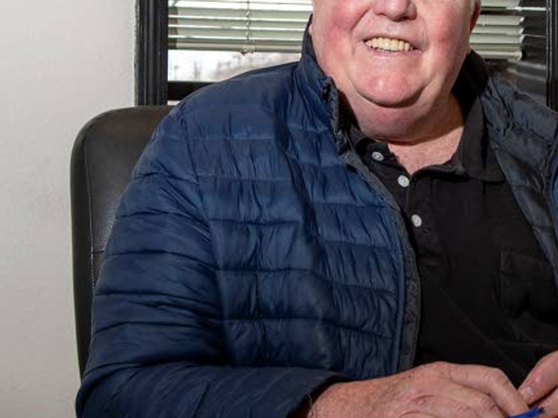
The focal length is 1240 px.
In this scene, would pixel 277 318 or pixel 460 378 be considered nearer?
pixel 460 378

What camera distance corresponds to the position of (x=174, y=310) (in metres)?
1.41

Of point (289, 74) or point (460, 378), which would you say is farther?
point (289, 74)

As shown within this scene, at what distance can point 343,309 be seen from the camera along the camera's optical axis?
1.50 m

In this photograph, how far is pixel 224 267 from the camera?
4.83 ft

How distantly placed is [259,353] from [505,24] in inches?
62.0

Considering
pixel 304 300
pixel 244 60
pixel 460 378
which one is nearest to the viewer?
pixel 460 378

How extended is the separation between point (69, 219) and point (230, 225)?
1.01 meters

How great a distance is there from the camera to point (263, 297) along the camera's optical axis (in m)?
1.48

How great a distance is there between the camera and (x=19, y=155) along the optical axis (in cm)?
240

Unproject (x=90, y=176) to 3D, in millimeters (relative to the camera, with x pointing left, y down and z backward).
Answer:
(276, -47, -1798)

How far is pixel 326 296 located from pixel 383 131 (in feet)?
0.99

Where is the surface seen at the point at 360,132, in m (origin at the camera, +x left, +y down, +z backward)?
(-0.11, -0.10, -1.69)

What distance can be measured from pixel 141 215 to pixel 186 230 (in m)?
0.06

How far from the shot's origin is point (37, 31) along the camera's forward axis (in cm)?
239

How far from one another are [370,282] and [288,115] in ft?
0.82

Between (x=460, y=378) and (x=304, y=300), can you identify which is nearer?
(x=460, y=378)

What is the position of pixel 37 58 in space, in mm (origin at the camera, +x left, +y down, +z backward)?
(473, -295, -2394)

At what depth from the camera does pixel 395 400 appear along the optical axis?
1.17 metres

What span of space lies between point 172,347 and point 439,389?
345 mm

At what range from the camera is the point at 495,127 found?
172cm

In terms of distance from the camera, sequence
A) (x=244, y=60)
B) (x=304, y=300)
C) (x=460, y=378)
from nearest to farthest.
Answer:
(x=460, y=378)
(x=304, y=300)
(x=244, y=60)

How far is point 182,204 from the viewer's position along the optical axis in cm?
149
